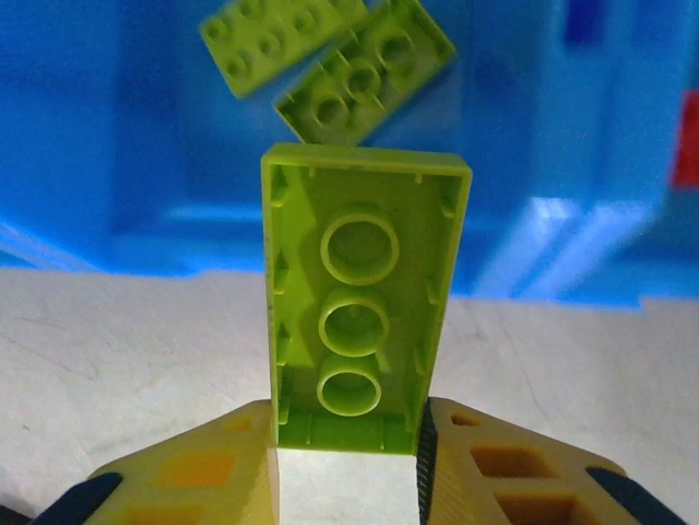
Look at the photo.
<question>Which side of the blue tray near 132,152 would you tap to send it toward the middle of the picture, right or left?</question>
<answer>Left.</answer>
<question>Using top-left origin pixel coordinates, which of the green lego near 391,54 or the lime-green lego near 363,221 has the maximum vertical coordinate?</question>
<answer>The lime-green lego.</answer>
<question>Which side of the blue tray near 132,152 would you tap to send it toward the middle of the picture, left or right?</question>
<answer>Left.</answer>
